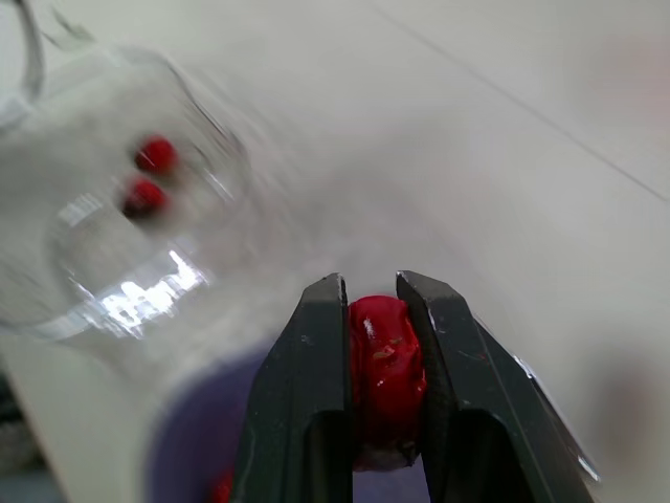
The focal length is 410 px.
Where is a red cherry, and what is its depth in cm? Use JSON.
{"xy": [157, 156], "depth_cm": 28.9}
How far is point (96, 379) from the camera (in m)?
0.251
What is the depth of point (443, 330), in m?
0.066
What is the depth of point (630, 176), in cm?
28.2
